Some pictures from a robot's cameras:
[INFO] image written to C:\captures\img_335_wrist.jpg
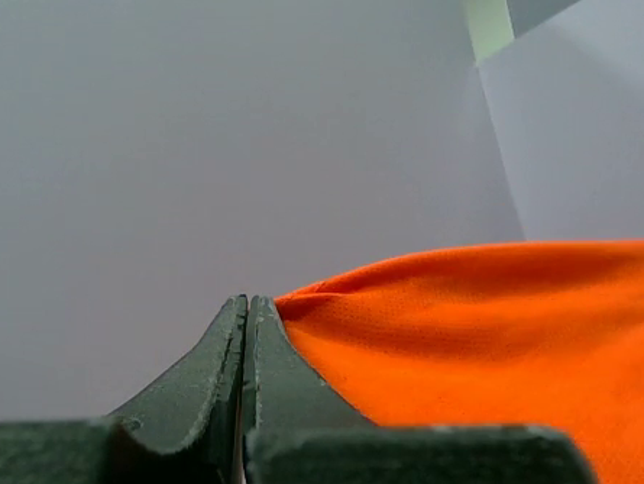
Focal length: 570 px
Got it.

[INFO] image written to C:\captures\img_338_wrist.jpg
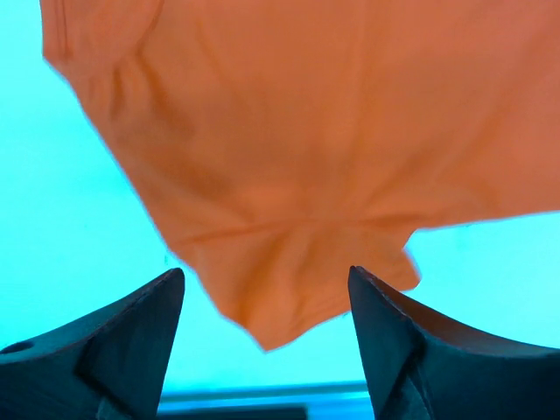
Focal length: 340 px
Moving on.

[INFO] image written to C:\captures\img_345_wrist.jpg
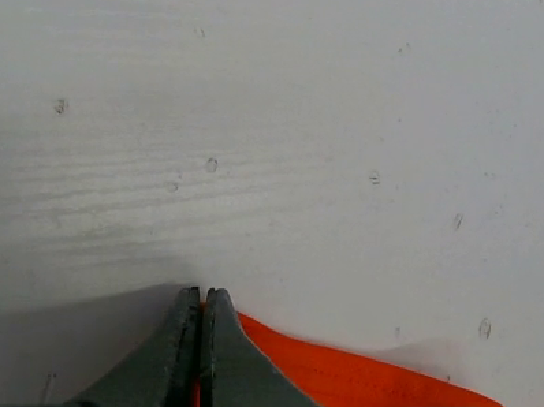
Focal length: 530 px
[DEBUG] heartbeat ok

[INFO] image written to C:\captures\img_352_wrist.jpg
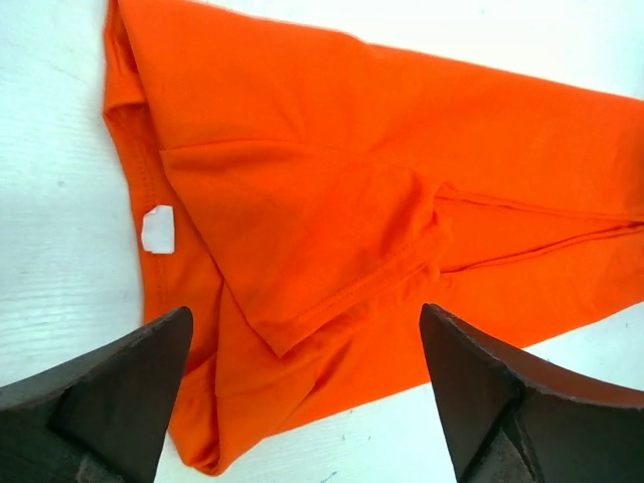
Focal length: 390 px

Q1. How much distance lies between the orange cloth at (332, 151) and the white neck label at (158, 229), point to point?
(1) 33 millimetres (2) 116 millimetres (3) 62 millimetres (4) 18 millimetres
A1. 2

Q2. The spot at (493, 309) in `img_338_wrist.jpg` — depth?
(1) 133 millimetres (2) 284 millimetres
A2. 2

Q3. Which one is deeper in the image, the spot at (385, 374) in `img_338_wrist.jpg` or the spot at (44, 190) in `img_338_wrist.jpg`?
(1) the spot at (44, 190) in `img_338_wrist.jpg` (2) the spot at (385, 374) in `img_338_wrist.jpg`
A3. 1

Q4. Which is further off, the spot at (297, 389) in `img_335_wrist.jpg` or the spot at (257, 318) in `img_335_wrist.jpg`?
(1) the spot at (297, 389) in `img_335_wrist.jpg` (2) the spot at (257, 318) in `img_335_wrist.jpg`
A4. 2

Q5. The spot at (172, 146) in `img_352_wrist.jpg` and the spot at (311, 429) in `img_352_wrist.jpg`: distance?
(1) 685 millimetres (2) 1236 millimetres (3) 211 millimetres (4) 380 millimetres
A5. 3

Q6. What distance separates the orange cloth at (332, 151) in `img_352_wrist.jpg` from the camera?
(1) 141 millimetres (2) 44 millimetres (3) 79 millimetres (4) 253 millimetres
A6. 4

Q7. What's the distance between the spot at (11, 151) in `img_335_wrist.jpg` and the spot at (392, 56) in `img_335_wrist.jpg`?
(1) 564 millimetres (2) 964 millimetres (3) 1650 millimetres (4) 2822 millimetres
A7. 1

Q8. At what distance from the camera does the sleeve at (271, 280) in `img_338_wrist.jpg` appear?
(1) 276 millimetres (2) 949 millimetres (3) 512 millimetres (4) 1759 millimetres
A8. 1

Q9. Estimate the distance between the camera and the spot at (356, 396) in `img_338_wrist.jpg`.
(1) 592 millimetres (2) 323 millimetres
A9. 2

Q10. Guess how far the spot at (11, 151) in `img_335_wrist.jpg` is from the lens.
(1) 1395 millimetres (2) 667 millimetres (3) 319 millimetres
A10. 2

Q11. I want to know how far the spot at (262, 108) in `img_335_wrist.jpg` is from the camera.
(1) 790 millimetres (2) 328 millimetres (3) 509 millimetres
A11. 1

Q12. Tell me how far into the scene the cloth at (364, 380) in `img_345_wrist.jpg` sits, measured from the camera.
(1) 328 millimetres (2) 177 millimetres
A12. 2

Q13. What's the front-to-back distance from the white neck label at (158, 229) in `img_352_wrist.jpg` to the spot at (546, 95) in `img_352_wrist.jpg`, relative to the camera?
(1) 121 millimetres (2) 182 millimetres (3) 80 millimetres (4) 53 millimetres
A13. 1

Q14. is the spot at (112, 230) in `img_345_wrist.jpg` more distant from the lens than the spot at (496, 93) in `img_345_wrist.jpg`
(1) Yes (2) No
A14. 2

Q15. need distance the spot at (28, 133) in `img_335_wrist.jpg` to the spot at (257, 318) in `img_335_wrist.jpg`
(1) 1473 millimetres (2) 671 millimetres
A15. 2

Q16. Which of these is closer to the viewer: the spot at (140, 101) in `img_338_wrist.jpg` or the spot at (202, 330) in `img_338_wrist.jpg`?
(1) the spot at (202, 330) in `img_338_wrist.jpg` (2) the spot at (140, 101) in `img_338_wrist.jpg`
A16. 2

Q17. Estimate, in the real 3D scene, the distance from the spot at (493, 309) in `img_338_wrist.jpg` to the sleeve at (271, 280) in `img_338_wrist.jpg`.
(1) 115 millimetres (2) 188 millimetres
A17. 2

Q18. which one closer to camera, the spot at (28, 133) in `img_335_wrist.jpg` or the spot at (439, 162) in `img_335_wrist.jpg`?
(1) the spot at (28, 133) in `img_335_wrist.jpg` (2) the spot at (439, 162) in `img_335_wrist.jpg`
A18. 1

